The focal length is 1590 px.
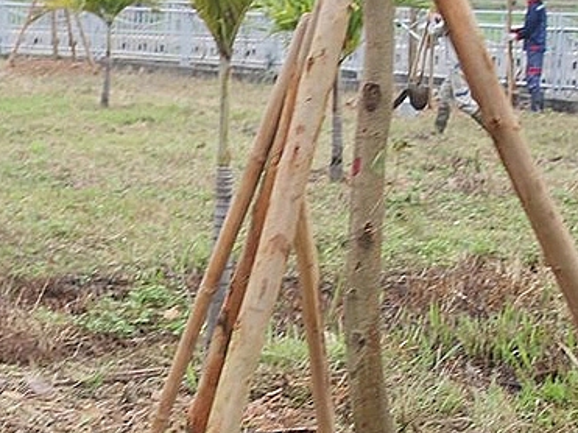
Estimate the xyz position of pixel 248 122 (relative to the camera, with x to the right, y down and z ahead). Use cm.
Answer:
(-42, -98, 1651)

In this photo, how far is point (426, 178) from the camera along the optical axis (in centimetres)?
1187

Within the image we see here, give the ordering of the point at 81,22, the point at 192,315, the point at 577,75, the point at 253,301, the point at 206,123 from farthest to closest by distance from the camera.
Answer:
1. the point at 81,22
2. the point at 577,75
3. the point at 206,123
4. the point at 192,315
5. the point at 253,301

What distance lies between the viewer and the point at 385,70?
3.30 metres

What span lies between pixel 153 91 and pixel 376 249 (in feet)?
59.7

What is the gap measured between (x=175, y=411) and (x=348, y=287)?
240cm

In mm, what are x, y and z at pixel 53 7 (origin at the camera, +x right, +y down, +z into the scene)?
(-3061, -2727, 20786)

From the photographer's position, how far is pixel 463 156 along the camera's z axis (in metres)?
13.2

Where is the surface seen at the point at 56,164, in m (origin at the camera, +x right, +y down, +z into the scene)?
(-1.77, -0.40, 12.18)

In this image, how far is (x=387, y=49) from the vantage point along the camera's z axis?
332cm

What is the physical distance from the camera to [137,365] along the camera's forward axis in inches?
252

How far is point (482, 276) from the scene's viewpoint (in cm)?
727

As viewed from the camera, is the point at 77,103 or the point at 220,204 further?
the point at 77,103

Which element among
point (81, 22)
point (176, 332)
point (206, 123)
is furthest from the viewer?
point (81, 22)

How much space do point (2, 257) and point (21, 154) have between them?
16.0 ft

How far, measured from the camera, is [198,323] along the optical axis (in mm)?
3589

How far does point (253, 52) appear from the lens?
25.0 meters

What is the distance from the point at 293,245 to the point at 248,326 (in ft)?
1.61

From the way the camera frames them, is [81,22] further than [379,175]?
Yes

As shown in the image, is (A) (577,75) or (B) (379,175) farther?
(A) (577,75)

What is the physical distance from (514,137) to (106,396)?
3069mm

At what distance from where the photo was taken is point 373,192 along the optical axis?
3.29 m

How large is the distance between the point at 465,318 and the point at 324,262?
66.5 inches
